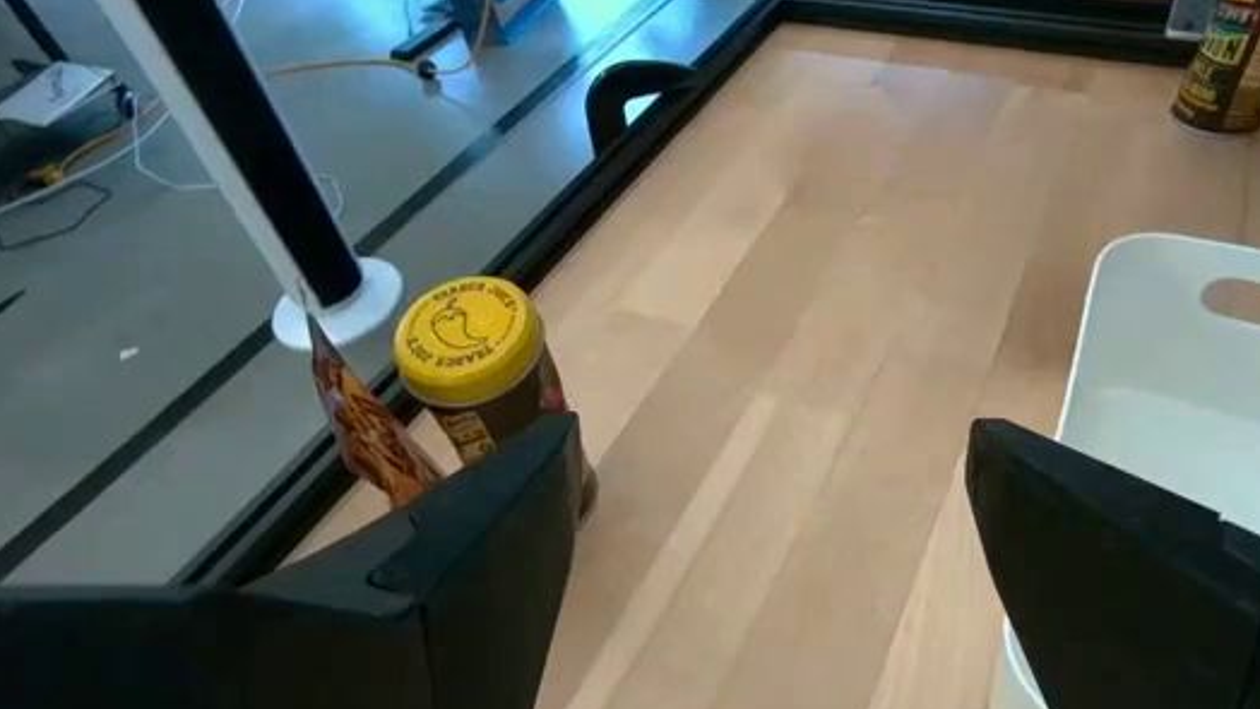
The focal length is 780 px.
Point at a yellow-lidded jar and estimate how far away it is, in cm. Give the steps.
Position in the image: (472, 354)
Opposite edges: (419, 395), (542, 324)
Apparent size = √((542 - 419)² + (395 - 324)²) = 142 px
Real size ≈ 4.6 cm
Distance = focal length · real size / apparent size = 780 · 4.6 / 142 = 25.3 cm
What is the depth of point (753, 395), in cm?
36.6
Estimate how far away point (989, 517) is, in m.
0.098
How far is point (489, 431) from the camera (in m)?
0.263
